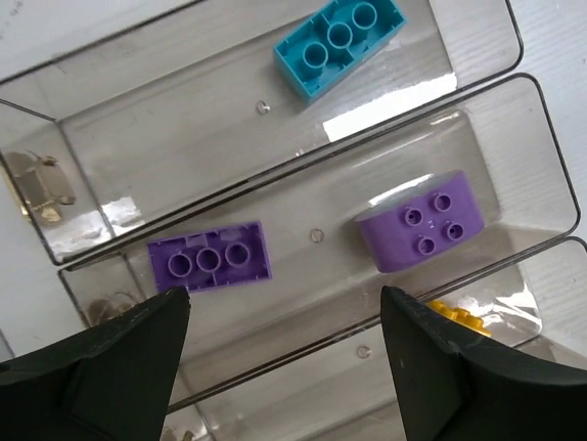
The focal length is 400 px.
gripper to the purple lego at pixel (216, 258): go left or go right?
left

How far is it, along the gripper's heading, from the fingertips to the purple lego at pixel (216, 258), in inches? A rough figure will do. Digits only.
2

